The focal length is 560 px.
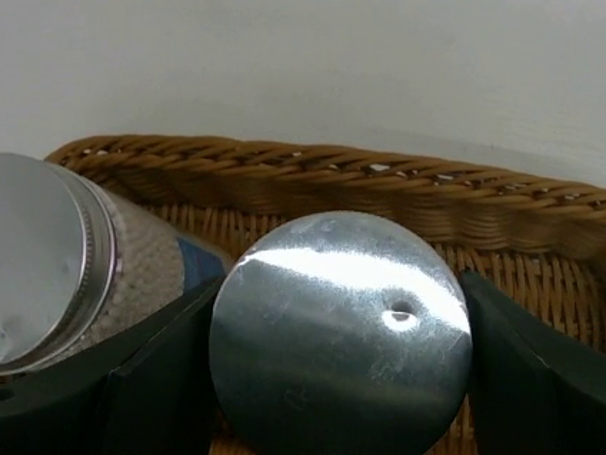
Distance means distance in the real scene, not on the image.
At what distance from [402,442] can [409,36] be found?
264 mm

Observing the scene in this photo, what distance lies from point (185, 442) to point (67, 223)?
67 millimetres

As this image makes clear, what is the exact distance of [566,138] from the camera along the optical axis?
0.29 metres

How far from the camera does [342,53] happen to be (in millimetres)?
327

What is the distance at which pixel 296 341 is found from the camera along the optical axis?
11.5 centimetres

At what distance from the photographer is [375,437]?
0.371 ft

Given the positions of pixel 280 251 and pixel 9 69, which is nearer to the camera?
pixel 280 251

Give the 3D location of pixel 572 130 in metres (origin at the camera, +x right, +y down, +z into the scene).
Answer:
(0.147, -0.053, 0.291)

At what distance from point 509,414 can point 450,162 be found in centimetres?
15.7

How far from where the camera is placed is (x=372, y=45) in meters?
0.33

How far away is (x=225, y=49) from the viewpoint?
0.34 metres

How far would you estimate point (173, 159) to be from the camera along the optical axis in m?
0.26

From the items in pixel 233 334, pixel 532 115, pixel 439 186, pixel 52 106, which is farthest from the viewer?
pixel 52 106

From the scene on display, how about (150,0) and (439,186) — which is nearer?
(439,186)

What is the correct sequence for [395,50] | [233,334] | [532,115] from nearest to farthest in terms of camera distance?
[233,334]
[532,115]
[395,50]

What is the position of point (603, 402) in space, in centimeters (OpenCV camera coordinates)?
(3.5, 2.0, 6.2)

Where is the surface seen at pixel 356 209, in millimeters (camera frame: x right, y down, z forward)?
(26, -9, 267)

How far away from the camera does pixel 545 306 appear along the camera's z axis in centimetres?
25.7

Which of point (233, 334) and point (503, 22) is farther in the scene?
point (503, 22)

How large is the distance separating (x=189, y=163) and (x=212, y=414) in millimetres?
148

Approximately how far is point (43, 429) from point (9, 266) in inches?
3.76

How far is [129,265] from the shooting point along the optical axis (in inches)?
6.47

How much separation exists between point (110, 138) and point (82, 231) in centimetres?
12.9
